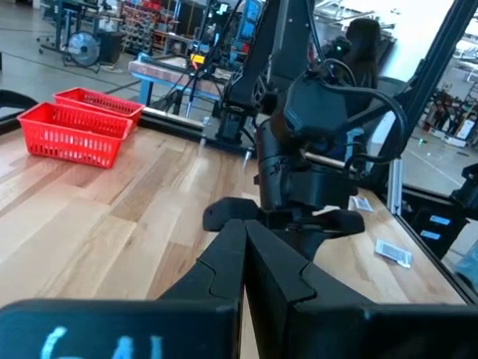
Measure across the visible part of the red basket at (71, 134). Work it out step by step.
Actual size ≈ 14.2 cm
Edge pixels: (21, 124), (120, 143)
Size in pixels = √((120 - 21)² + (143 - 124)²) = 101 px
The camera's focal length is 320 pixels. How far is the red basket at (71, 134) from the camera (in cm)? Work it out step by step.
Depth = focal length × actual size / size in pixels = 320 × 14.2 / 101 = 45.0 cm
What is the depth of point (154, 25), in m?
3.684
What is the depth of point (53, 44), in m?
4.270
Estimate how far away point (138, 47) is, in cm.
385.6
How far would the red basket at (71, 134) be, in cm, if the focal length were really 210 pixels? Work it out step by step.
Depth = focal length × actual size / size in pixels = 210 × 14.2 / 101 = 29.5 cm
